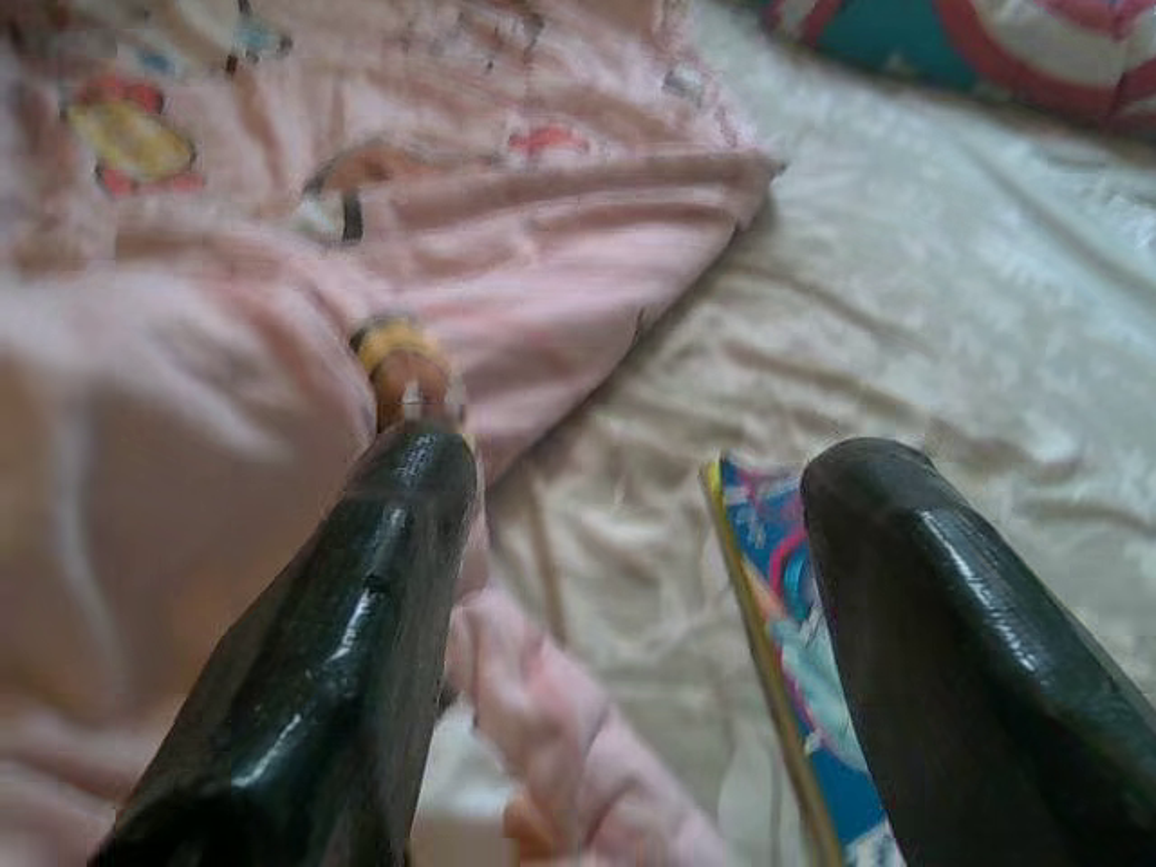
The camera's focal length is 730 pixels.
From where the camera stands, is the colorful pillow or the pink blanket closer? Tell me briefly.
I'd say the pink blanket.
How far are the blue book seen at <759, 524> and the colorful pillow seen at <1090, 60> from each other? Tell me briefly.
Looks like 992 mm.
